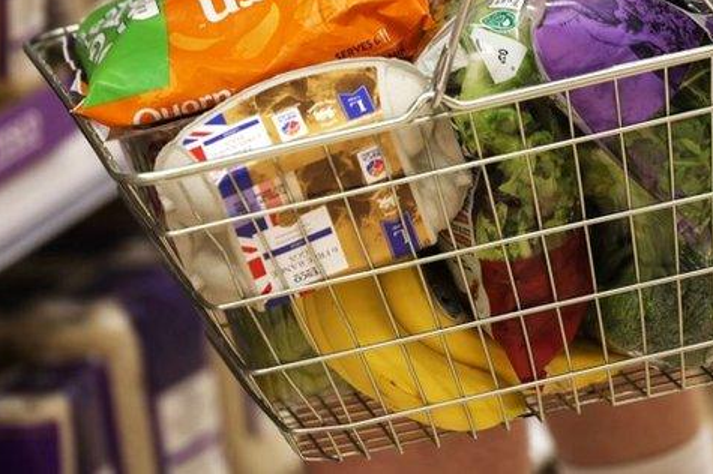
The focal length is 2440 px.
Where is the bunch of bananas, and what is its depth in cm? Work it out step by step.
Pixel: (424, 362)
Opposite edges: (297, 308), (601, 380)
Size in pixels = √((601 - 297)² + (380 - 308)²) = 312 px
Physical size ≈ 15.6 cm
Distance = focal length × physical size / size in pixels = 2440 × 15.6 / 312 = 122.0 cm
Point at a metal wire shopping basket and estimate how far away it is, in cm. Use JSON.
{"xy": [628, 224], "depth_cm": 122.2}
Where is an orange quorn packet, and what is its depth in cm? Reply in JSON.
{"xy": [237, 35], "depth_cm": 121.1}
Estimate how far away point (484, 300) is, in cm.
121.6
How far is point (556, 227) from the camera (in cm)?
117.7
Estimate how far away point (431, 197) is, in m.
1.179
